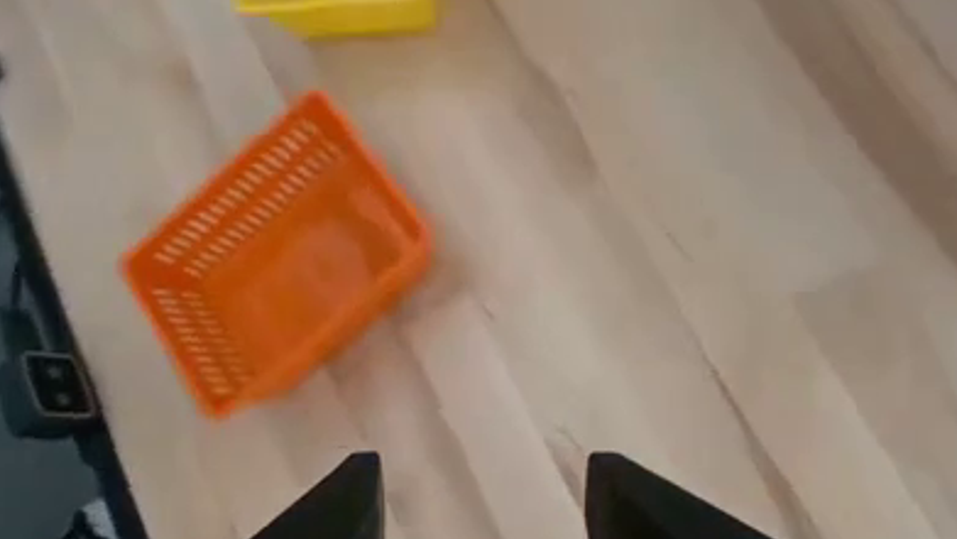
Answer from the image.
(1) Could you tell me how far to the left or right the loose orange basket near column 275, row 256 is from the fingers in cm? Answer in a sentence.
Solution: My estimate is 9.8 cm to the left.
(2) How far ahead of your fingertips is the loose orange basket near column 275, row 256, counting only the way the gripper faces in cm? Tell me briefly.
Solution: 37.2 cm more.
